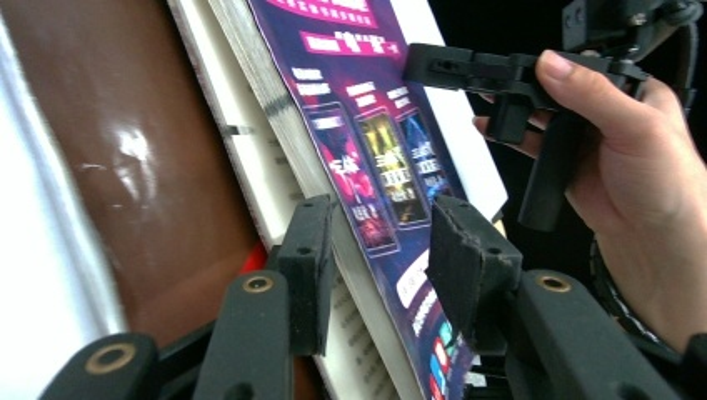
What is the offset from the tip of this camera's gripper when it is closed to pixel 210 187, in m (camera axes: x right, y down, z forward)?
(-0.057, -0.012, 0.007)

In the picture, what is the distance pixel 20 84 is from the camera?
0.088 m

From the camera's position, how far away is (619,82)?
20.3 cm

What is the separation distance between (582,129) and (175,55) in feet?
0.789

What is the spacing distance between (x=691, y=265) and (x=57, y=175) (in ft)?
0.934

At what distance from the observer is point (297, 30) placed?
160mm

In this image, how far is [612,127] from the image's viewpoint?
0.644 feet

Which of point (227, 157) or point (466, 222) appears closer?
point (466, 222)

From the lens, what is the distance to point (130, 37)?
114 mm

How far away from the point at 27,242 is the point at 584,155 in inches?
11.16

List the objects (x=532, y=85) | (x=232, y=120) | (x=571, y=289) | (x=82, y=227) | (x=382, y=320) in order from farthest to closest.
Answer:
(x=532, y=85)
(x=382, y=320)
(x=232, y=120)
(x=82, y=227)
(x=571, y=289)

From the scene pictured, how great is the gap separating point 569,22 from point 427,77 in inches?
4.31

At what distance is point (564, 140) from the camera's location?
239mm

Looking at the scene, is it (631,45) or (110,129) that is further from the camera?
(631,45)

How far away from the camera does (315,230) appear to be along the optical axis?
0.084m

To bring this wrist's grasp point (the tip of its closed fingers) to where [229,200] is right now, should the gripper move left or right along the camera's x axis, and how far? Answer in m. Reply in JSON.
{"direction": "left", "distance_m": 0.052}

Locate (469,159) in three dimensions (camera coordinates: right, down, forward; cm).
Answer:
(11.5, -4.1, 35.6)

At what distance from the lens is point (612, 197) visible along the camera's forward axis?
0.719ft

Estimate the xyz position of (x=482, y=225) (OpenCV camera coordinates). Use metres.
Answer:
(0.031, 0.006, 0.085)

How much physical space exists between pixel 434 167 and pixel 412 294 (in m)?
0.095

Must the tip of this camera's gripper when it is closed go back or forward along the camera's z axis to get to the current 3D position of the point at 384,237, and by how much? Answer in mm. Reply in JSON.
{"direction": "forward", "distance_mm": 51}

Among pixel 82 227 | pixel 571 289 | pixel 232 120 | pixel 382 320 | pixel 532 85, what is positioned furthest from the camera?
pixel 532 85

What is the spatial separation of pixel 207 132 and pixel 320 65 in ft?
0.216

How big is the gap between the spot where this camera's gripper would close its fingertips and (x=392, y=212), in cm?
6.5

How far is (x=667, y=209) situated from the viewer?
0.644ft

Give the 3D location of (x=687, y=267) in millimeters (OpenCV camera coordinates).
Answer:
(186, 37, 200)

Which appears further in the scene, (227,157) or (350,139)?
(350,139)
